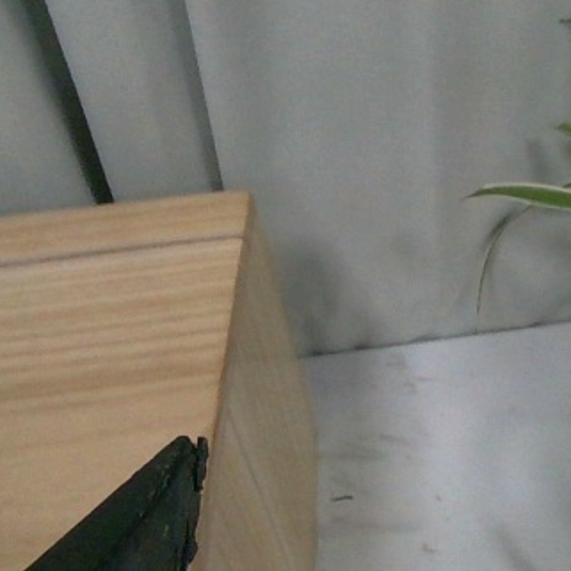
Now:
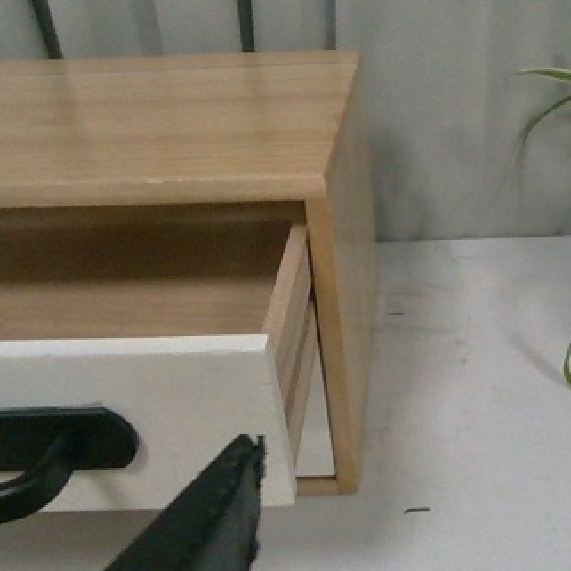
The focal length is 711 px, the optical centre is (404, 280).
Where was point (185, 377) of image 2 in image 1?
out of view
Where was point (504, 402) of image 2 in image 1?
out of view
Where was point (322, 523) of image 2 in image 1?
out of view
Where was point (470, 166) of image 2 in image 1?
[423, 273]
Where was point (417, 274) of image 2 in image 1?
[366, 418]
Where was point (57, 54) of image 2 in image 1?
out of view
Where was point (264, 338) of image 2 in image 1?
out of view
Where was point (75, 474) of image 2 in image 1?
out of view
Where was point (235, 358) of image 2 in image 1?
out of view
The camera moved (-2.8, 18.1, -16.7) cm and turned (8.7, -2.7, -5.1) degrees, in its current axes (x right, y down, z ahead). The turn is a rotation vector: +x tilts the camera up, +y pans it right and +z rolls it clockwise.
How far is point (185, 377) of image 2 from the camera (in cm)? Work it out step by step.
Match in image 1: out of view, so can't triangulate
Depth ≈ 23.8 cm
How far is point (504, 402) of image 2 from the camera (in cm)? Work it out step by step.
Match in image 1: out of view, so can't triangulate
Depth ≈ 50.8 cm
